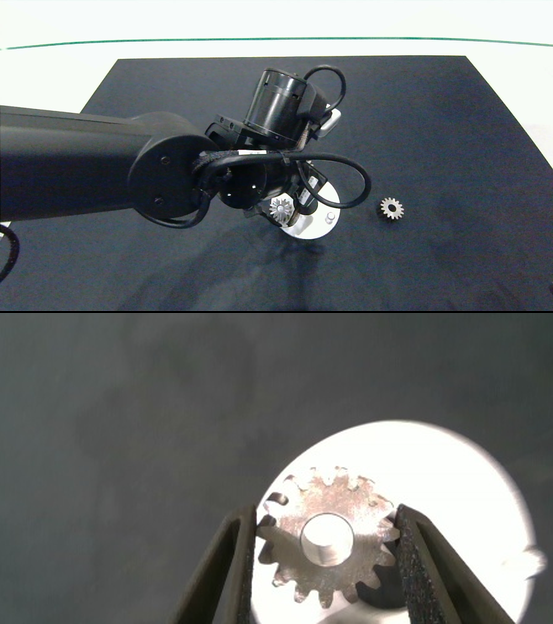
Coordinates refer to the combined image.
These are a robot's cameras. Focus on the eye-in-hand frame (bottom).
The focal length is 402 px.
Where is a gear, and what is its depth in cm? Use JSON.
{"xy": [326, 542], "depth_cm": 11.7}
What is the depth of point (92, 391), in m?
0.211
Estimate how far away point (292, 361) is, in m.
0.205
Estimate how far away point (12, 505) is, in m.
0.217
